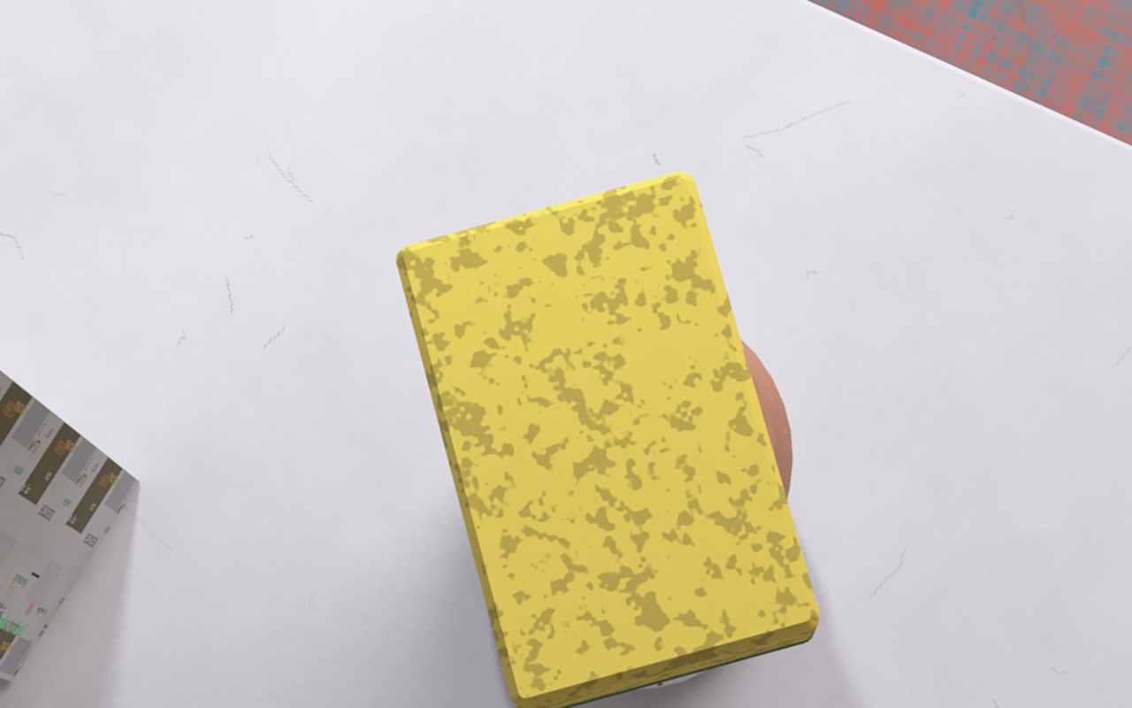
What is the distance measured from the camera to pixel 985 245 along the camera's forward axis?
78.5 centimetres

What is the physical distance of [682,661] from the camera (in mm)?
593

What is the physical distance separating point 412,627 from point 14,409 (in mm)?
162

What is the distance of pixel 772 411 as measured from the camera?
63.2cm

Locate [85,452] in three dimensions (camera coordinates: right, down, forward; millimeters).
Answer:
(-124, 25, 718)

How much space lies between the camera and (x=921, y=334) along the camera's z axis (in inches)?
30.74

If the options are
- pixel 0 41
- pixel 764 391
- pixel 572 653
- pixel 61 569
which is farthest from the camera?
pixel 0 41

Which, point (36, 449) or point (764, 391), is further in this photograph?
point (36, 449)

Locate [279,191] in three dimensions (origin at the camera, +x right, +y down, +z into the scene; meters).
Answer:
(-0.082, -0.046, 0.798)

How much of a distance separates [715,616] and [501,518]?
1.99 inches

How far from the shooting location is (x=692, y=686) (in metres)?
0.764

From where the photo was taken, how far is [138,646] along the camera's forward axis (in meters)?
0.773

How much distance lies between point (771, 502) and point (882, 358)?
190mm

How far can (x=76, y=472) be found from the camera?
28.36 inches

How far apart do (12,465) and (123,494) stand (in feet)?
0.344

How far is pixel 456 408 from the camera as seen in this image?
605mm

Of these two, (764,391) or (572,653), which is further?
(764,391)
